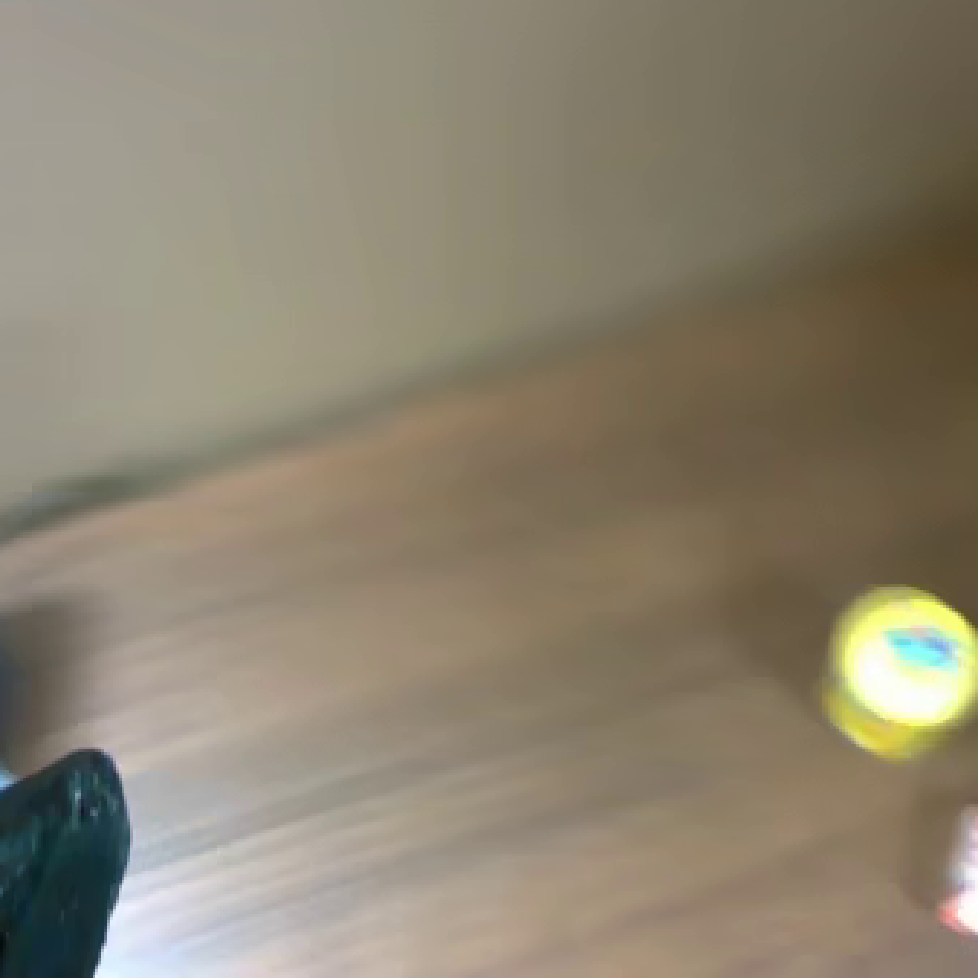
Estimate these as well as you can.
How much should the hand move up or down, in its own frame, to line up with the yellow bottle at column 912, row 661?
7.2 inches down.
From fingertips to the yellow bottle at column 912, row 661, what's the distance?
14.0 inches.
